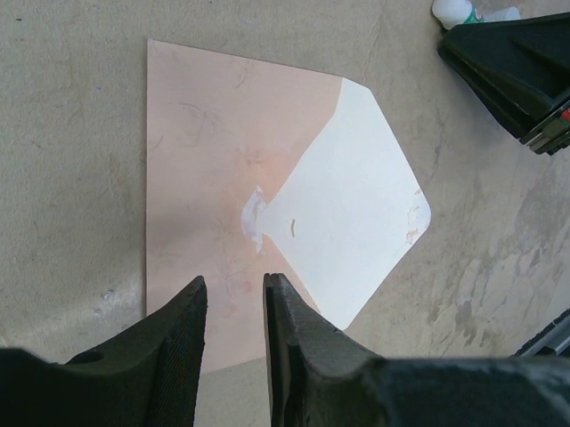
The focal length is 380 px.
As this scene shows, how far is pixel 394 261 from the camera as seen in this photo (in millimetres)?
276

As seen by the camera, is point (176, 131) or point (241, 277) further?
point (241, 277)

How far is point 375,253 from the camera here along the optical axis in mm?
263

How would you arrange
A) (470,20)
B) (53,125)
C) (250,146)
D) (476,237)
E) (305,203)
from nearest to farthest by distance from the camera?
(53,125) < (250,146) < (305,203) < (470,20) < (476,237)

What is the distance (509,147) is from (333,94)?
209mm

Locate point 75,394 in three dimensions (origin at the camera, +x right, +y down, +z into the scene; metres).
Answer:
(-0.024, 0.020, 0.041)

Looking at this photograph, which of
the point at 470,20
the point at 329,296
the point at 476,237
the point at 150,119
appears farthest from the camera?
the point at 476,237

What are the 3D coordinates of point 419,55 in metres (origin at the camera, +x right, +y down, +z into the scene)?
(0.089, -0.105, 0.260)

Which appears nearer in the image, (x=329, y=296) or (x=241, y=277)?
(x=241, y=277)

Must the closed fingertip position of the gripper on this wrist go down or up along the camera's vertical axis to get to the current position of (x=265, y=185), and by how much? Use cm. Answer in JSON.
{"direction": "up", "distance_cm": 4.0}

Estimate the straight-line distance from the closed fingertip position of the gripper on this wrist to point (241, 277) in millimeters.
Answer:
58

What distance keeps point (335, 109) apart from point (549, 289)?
372 millimetres

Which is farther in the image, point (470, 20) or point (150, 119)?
point (470, 20)

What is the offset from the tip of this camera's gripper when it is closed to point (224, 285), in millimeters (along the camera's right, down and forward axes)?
(-14, 12, 51)

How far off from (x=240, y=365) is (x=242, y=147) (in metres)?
0.120

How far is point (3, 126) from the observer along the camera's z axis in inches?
5.32

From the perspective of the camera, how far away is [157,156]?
169 mm

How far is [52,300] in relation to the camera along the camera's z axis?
15.3cm

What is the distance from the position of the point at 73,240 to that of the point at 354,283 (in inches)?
6.74

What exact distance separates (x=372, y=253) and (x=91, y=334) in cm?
17.6

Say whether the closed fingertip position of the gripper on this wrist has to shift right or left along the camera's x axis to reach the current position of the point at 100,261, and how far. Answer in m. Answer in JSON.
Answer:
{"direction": "left", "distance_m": 0.064}

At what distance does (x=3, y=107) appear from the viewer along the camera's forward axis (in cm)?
13.4

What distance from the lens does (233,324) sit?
0.673ft

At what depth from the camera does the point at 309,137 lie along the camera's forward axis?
21.7 centimetres

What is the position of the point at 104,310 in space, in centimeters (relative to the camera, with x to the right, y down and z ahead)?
(-8.1, 4.4, 16.6)

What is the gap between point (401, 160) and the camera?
26.5 centimetres

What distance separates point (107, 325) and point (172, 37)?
0.433 feet
